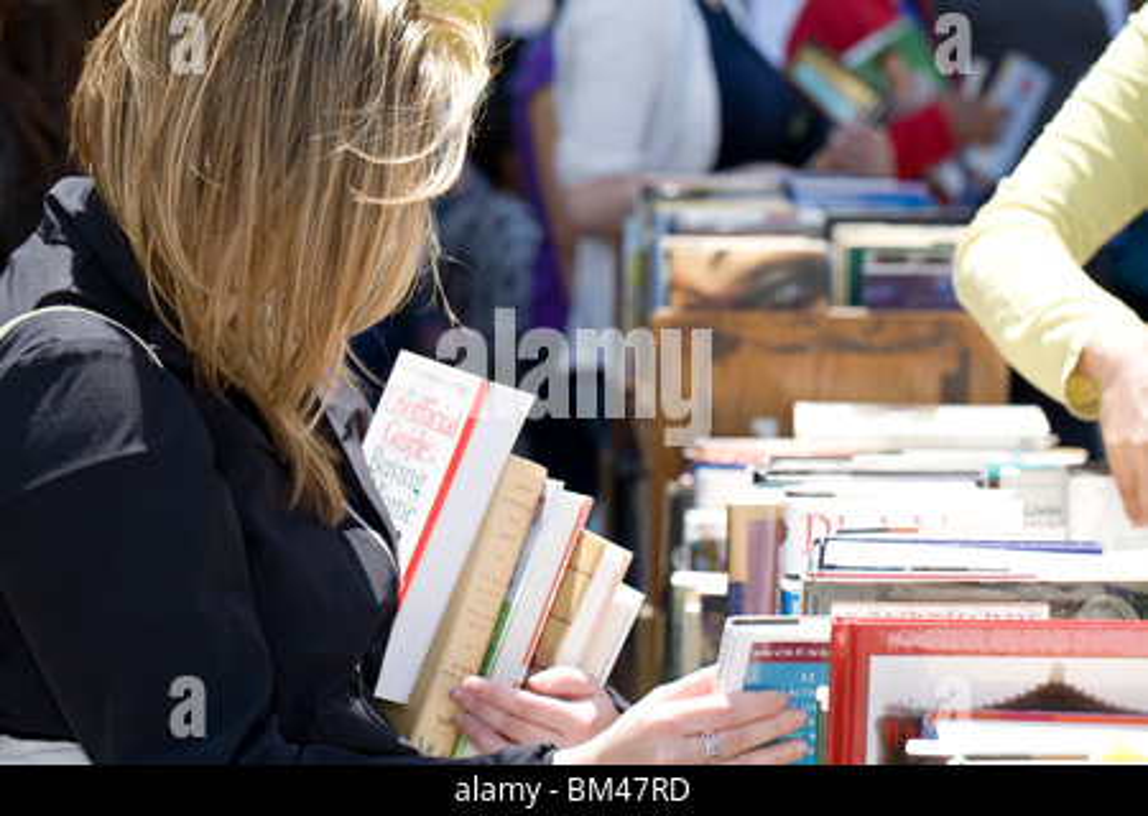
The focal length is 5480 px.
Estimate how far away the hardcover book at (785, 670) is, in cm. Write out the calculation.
Edge pixels: (794, 616), (794, 763)
True span ≈ 9.6 cm
Apparent span = 763 − 616 = 147 px
Distance from the camera = focal length × true span ÷ apparent span = 5480 × 9.6 ÷ 147 = 357.9 cm
